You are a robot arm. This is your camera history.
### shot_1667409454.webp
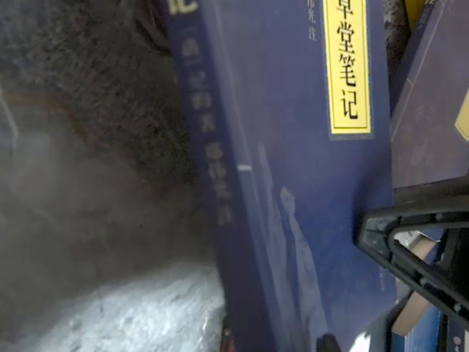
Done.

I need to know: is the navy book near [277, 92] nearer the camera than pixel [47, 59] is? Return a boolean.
false
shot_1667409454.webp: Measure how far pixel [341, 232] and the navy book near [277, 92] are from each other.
6.4 cm
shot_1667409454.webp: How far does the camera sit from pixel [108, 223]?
10.9 cm
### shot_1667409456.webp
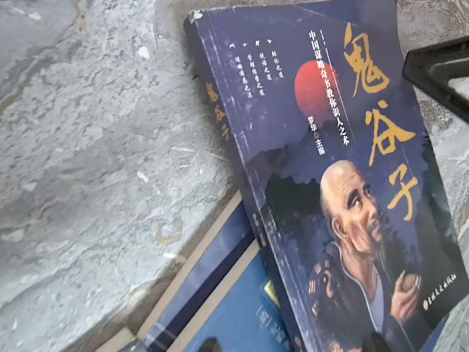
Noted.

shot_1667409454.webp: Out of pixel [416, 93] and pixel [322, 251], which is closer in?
pixel [322, 251]
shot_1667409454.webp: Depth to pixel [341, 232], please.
14.6 cm
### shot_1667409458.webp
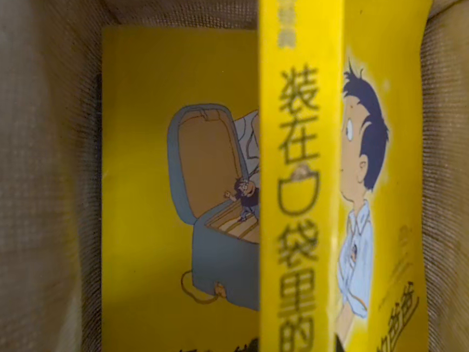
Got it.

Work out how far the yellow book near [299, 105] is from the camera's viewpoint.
5.4 cm
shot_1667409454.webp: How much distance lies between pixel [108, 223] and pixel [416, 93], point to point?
17.2 cm
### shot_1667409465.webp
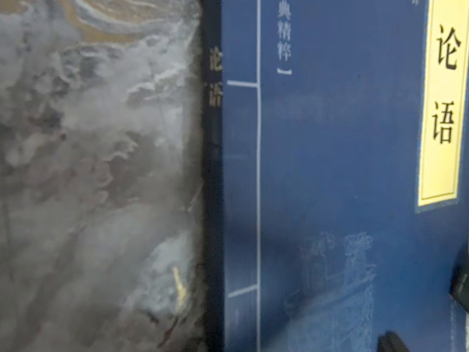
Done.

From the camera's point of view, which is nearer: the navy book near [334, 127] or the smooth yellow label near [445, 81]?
the navy book
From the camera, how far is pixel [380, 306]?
12.6 cm
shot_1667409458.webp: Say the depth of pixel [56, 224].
14.5 cm
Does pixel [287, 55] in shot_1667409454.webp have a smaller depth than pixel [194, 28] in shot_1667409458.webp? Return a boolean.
true
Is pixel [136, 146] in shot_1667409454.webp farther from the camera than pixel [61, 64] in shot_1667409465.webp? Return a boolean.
true
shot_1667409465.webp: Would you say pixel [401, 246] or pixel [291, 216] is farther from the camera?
pixel [401, 246]
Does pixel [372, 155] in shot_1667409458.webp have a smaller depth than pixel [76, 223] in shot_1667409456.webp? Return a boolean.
true
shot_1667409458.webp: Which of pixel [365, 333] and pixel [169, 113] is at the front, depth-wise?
pixel [365, 333]
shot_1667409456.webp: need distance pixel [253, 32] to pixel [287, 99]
3.8 cm
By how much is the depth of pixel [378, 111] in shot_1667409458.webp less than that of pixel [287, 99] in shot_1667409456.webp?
7.3 cm
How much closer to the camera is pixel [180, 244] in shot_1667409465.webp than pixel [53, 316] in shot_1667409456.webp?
7.6 cm
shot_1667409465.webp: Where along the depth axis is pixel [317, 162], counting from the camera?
10.3 cm
